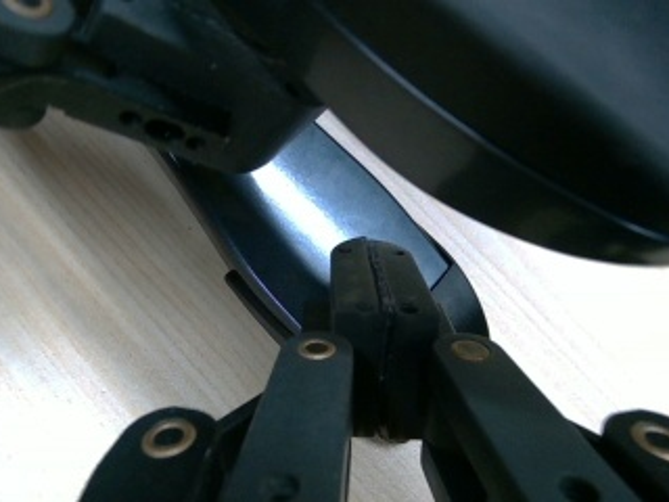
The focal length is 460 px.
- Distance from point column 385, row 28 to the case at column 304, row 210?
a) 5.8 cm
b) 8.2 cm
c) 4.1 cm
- b
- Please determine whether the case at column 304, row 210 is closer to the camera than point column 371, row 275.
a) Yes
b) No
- b
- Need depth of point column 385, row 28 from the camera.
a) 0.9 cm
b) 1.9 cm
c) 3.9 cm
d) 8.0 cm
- c
